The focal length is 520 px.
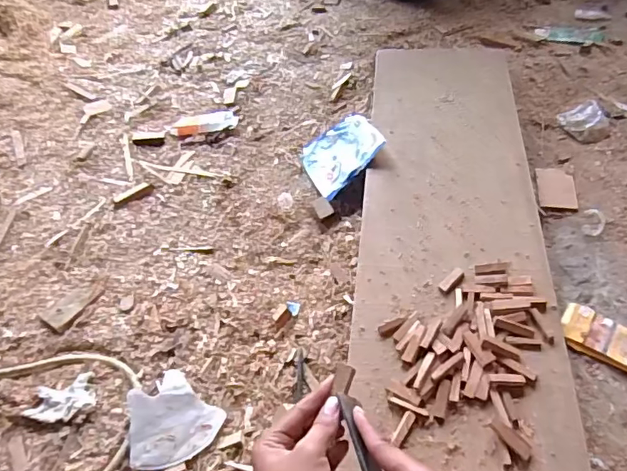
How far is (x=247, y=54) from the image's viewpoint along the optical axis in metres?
1.302

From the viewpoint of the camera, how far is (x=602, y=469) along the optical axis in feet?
1.998

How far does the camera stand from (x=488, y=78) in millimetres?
1005

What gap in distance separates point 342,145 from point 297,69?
34.3 centimetres

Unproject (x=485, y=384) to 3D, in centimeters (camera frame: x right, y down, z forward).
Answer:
(21.1, 18.0, 64.4)

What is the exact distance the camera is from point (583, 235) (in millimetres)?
818

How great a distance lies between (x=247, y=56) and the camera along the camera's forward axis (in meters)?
1.297

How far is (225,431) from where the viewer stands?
2.372 ft

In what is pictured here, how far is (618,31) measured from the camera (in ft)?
3.658

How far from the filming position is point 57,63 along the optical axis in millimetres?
1328

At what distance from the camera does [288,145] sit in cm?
105.9

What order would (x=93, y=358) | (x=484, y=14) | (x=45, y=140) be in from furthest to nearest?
(x=484, y=14) > (x=45, y=140) > (x=93, y=358)

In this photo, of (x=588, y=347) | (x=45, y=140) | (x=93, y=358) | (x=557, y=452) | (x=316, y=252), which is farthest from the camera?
(x=45, y=140)

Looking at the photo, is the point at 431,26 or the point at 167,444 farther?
the point at 431,26

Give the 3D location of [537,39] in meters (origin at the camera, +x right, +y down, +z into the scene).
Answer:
(0.522, -0.456, 1.151)

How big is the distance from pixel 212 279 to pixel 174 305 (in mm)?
74

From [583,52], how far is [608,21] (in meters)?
0.156

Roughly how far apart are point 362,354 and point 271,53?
873mm

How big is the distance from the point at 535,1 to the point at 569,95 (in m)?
0.418

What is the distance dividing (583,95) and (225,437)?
91.1cm

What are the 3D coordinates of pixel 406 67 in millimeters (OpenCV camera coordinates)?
(199, -358, 1071)

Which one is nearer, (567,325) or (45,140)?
(567,325)

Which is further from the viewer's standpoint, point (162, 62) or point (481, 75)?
point (162, 62)
